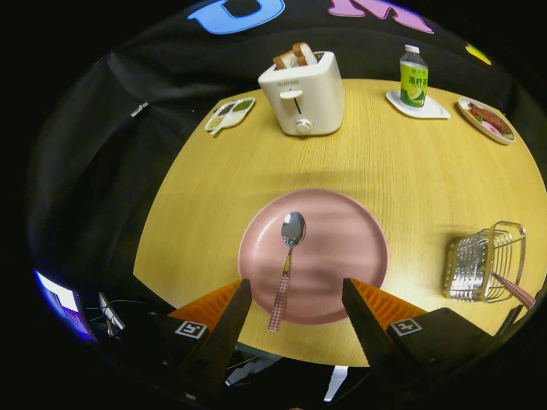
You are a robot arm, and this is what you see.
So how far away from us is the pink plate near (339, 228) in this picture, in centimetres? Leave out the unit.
24.0
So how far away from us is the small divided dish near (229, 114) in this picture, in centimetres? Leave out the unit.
50.4
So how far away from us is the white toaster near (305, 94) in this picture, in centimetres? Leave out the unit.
24.6
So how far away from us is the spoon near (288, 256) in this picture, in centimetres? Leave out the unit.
24.3
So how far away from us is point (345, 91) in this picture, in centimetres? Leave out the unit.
40.0
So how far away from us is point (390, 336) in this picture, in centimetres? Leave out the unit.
5.2
